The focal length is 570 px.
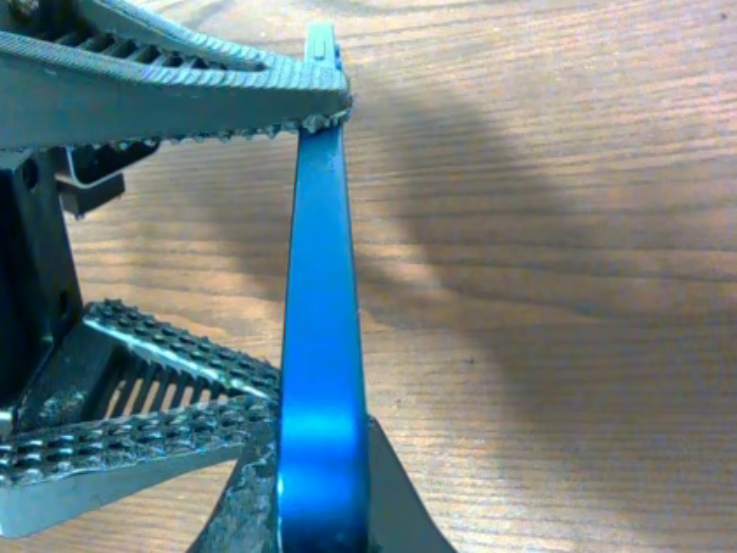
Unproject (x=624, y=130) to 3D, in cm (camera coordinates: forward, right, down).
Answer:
(30.0, 12.7, -7.4)

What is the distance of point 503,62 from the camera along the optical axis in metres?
0.337

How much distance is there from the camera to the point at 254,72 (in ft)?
0.335

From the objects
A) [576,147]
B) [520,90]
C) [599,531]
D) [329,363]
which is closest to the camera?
[329,363]

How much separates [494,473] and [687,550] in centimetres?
7.1

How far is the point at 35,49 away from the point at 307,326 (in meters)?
0.057

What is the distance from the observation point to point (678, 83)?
0.303 metres

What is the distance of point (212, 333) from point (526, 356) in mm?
165

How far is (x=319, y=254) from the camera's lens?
0.085m

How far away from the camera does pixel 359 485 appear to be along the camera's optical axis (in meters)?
0.062

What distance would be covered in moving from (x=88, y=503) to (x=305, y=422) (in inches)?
3.46

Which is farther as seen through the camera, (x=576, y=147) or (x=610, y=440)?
(x=576, y=147)

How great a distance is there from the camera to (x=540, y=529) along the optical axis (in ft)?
0.777

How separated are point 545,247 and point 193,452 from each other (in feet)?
0.676

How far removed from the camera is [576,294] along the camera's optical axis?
0.272 m

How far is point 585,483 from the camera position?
240 millimetres

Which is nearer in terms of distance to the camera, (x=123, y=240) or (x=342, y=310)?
(x=342, y=310)

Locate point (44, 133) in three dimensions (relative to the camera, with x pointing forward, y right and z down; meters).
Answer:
(0.079, -0.048, -0.021)

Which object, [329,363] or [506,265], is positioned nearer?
[329,363]

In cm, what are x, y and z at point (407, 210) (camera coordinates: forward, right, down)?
(31.3, 2.0, -3.6)

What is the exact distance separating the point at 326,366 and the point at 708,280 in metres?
0.241

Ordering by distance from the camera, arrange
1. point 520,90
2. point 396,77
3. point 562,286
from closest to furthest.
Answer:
point 562,286
point 520,90
point 396,77

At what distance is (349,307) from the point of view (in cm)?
7.9
